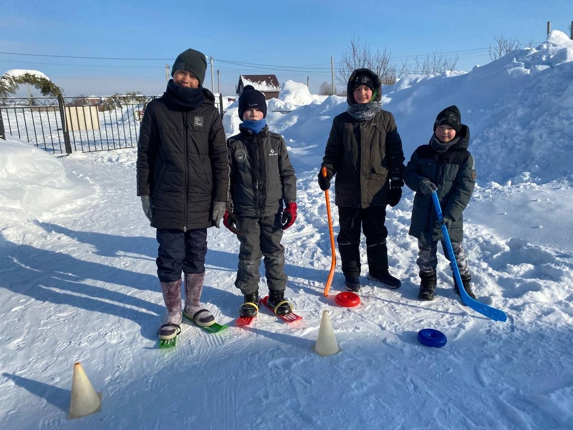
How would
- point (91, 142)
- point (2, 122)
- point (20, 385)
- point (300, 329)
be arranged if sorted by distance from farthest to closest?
point (91, 142), point (2, 122), point (300, 329), point (20, 385)

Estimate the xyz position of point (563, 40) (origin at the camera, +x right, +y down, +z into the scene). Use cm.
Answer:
(580, -363, 829)

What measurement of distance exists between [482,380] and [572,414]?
438 mm

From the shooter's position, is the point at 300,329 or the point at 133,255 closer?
the point at 300,329

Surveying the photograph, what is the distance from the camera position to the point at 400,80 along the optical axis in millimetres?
12531

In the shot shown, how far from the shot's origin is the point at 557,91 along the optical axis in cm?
662

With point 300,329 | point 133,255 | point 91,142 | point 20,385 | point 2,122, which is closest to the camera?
point 20,385

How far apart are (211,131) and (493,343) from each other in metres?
2.43

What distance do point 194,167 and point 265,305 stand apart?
4.33 feet

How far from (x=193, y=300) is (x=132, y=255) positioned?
182 centimetres

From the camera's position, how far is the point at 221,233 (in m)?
5.34

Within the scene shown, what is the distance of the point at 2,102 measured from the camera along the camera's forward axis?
40.9ft

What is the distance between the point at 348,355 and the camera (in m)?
2.61

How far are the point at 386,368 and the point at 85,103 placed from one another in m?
22.7

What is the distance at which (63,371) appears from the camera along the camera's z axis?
254 cm

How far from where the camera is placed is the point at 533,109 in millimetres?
6605

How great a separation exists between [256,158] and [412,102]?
7.54 m

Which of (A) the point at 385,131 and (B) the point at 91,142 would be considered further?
(B) the point at 91,142

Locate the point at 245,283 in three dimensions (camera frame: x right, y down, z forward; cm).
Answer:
(-33, 55, 319)

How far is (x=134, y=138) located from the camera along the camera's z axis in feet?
52.5

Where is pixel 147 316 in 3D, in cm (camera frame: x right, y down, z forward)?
(-113, 83, 325)

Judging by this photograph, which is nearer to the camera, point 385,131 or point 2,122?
point 385,131

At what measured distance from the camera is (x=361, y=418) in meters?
2.05
